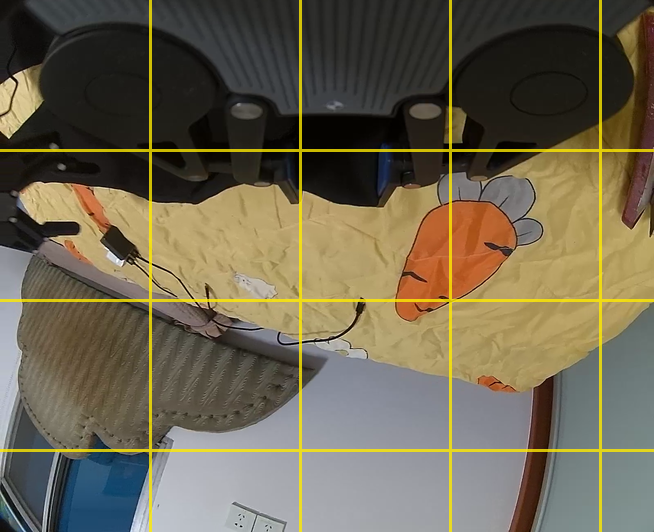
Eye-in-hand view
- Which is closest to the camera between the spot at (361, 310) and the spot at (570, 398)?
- The spot at (361, 310) is closer.
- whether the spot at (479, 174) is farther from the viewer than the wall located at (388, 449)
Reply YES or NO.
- NO.
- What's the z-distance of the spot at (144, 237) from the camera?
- Depth: 0.417 metres.
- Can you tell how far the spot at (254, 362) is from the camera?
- Its depth is about 0.881 metres.
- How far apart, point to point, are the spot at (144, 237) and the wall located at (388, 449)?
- I get 0.819 metres.
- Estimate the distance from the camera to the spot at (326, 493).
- 0.699 metres from the camera.
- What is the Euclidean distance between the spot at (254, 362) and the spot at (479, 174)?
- Just about 0.899 metres.
